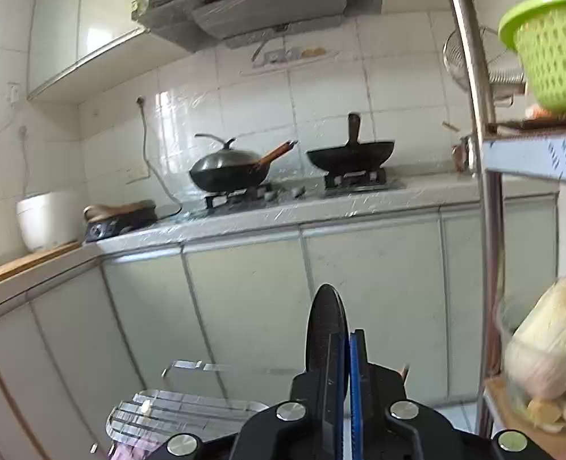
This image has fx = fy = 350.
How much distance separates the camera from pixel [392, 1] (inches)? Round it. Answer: about 46 inches
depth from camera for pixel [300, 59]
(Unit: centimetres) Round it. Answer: about 143 centimetres
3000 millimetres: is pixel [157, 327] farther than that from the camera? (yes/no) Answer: no
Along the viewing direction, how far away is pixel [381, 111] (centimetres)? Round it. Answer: about 140 centimetres
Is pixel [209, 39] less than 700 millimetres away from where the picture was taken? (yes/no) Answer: no
